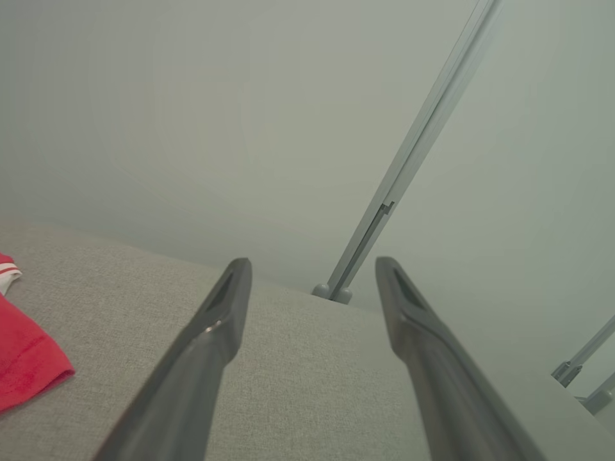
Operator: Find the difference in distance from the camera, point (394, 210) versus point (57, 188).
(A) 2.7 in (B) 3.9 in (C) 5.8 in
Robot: C
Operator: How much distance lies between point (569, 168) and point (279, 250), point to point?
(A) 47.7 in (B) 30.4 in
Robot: B
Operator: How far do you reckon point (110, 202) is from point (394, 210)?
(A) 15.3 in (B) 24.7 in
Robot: B
